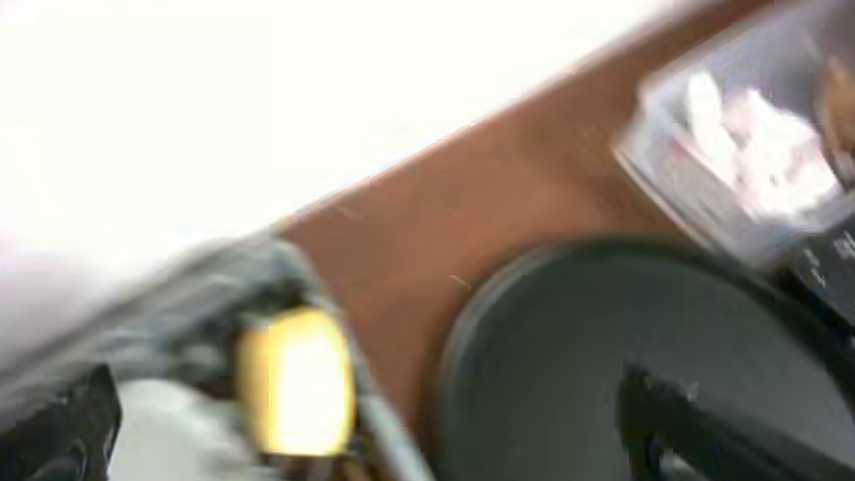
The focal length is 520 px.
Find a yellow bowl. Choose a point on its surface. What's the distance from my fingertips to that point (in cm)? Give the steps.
Where the fingertips would meet: pixel (366, 388), depth ≈ 9.5 cm
Yellow bowl: pixel (291, 382), depth ≈ 36.1 cm
Ahead = object depth − fingertip depth = 36.1 − 9.5 = 26.6 cm
Right of the fingertips ≈ -5.6 cm
Down from the fingertips ≈ 8.9 cm
Total distance = √(ahead² + right² + down²) = √(26.6² + (-5.6)² + 8.9²) = 28.6 cm
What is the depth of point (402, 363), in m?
0.469
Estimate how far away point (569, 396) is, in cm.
43.8
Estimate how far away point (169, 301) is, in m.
0.449
